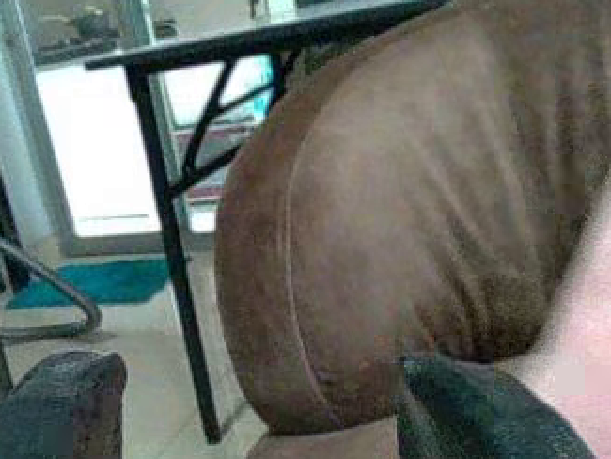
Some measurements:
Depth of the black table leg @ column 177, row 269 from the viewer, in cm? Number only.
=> 123.9
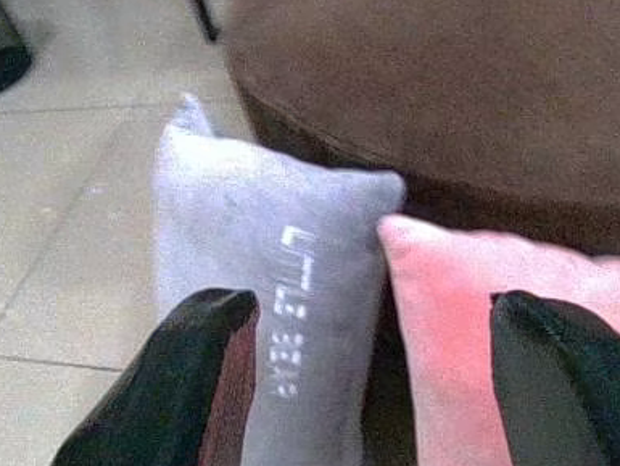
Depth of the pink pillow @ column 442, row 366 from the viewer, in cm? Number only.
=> 39.7
